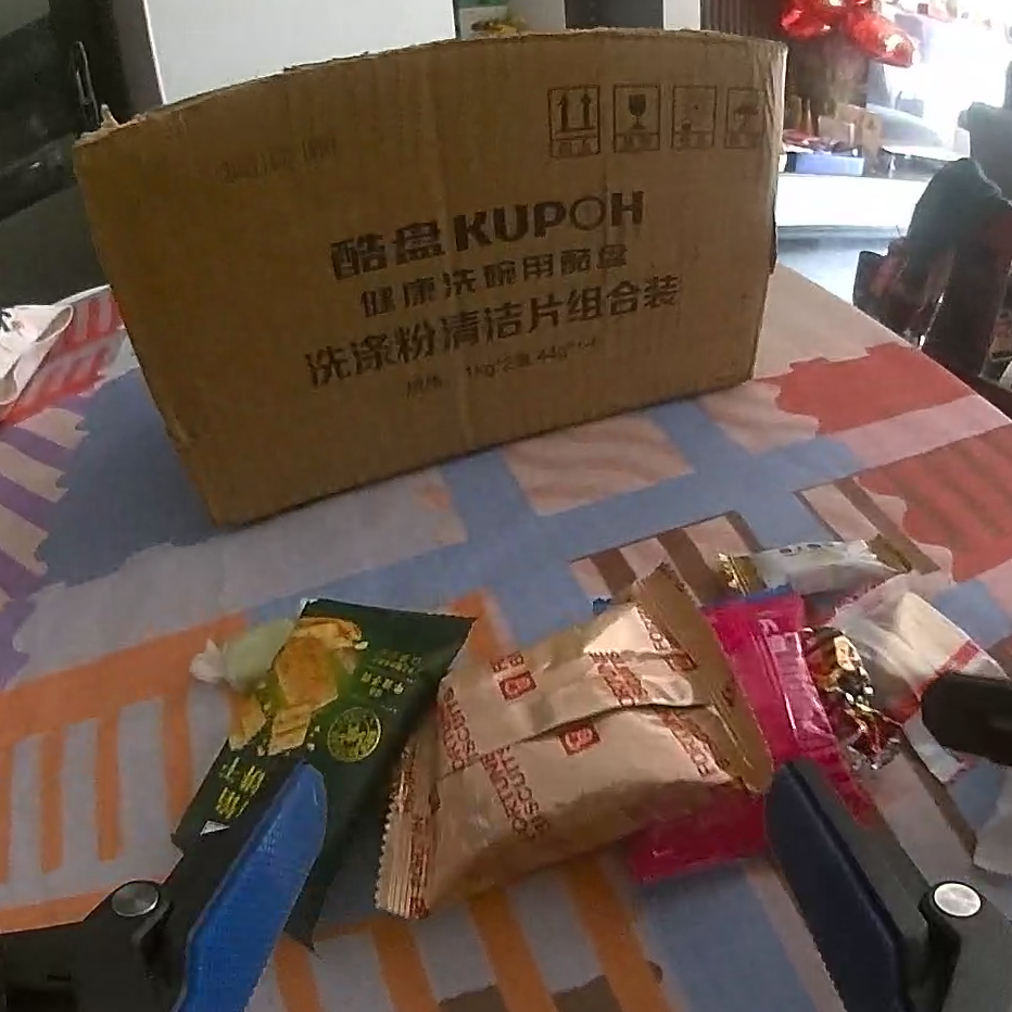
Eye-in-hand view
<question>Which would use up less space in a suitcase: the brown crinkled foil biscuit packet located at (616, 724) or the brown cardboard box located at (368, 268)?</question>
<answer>The brown crinkled foil biscuit packet.</answer>
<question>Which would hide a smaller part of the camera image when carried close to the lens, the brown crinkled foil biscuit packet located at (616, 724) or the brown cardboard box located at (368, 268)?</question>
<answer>The brown crinkled foil biscuit packet.</answer>
